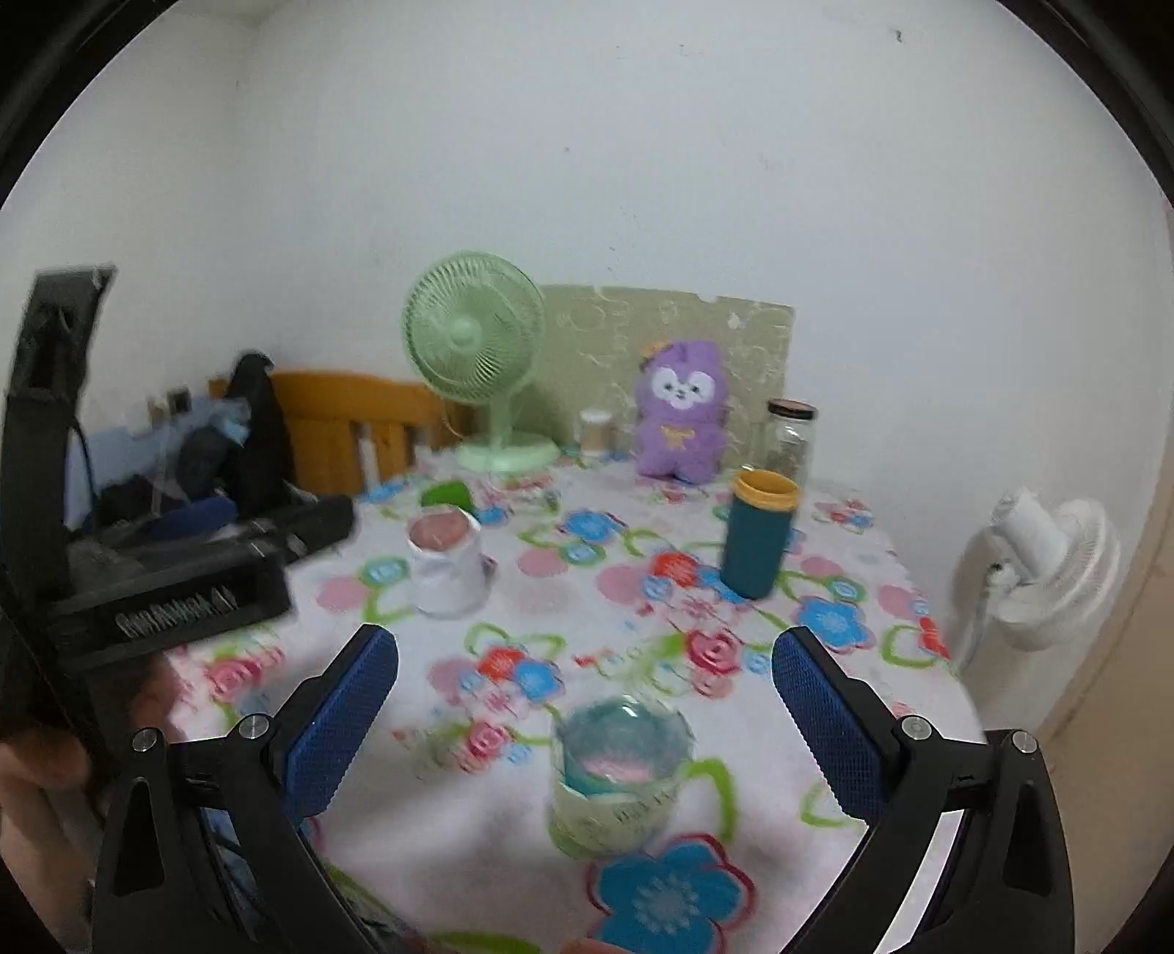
Of the cup and the purple plush, the larger object in real life is the purple plush.
Sliding the cup over to the green fan would move it in the image in this vertical direction: up.
compared to the cup, the green fan is more to the left in this shot.
In this photo, the way the purple plush must go, left or right, to reach the green fan is left.
Pushing the cup to the purple plush moves it, in depth from the camera, farther
the cup is the destination; in depth from the camera, the green fan goes closer
